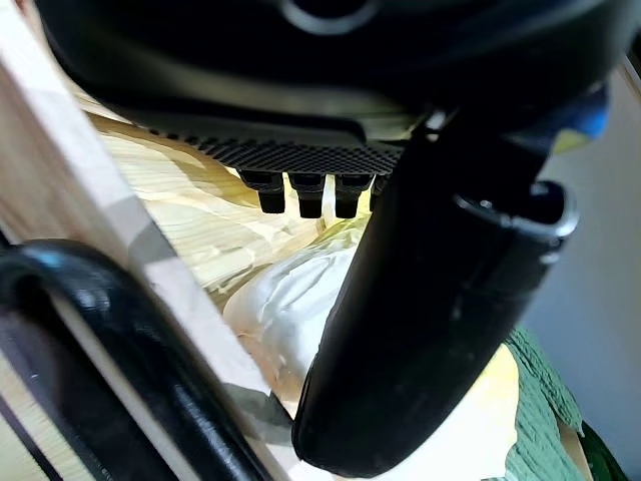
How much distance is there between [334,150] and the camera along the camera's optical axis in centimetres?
7.2

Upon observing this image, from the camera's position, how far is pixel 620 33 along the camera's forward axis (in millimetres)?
40

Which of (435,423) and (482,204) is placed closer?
(482,204)

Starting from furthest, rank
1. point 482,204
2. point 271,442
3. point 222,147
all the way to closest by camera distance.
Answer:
1. point 271,442
2. point 222,147
3. point 482,204

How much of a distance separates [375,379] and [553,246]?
0.04 meters

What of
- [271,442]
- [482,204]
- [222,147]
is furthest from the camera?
[271,442]

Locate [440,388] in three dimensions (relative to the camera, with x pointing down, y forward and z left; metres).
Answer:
(0.029, 0.065, -0.022)

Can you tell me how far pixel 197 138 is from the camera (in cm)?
6.6

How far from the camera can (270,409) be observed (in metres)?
0.10

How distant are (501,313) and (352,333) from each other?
0.03 metres

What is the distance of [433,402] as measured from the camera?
2.65 inches

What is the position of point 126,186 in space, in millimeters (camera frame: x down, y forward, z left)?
(-21, 96, 66)

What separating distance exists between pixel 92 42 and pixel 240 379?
0.08 m

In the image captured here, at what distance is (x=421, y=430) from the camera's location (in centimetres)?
7.3

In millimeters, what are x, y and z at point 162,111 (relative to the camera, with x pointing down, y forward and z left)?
(-26, 56, 32)

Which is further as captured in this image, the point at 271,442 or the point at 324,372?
the point at 271,442

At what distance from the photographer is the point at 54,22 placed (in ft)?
0.14

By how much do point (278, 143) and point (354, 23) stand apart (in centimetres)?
3.2

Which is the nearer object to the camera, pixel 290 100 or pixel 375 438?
pixel 290 100

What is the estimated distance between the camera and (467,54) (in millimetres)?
42

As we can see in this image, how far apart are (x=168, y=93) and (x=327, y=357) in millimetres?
60

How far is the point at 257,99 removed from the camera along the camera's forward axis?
5.3cm

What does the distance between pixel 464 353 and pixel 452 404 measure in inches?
0.66
